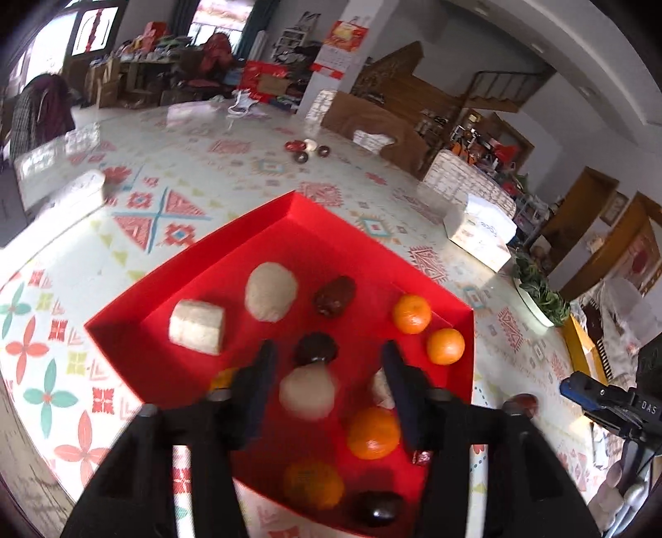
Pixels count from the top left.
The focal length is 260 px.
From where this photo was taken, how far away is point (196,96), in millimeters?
Estimated at 2213 millimeters.
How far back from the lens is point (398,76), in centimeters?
Somewhere near 318.6 centimeters.
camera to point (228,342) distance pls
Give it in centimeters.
Roughly 15.5 centimeters.
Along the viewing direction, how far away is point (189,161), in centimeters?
I'd say 28.9 centimeters.
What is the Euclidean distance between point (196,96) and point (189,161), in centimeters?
Roughly 319.1 centimeters.
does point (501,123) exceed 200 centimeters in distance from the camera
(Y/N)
Y.
